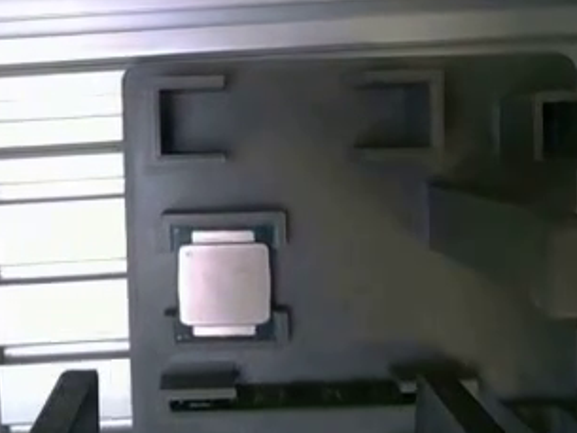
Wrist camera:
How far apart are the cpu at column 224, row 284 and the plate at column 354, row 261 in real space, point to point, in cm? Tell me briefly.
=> Estimated: 6.5 cm.
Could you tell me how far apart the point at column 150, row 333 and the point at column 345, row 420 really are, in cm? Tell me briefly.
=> approx 10.1 cm
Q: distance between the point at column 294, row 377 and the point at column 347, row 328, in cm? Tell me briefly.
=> About 3.4 cm.
